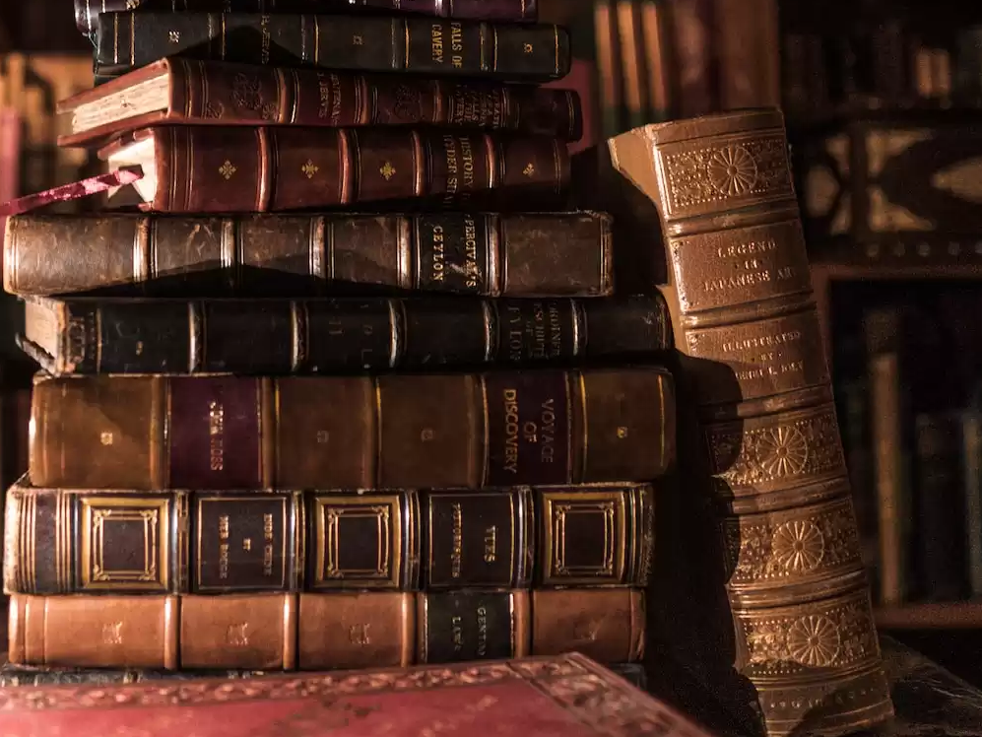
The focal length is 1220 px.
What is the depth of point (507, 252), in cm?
47.2
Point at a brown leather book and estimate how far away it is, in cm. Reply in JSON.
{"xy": [326, 539], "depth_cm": 44.5}
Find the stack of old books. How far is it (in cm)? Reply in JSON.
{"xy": [328, 321], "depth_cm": 45.5}
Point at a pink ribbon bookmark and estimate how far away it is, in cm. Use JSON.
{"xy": [56, 195], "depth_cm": 50.4}
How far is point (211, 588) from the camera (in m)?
0.44
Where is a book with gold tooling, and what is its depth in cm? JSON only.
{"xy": [281, 724], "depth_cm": 38.4}
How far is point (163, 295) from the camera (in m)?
0.47
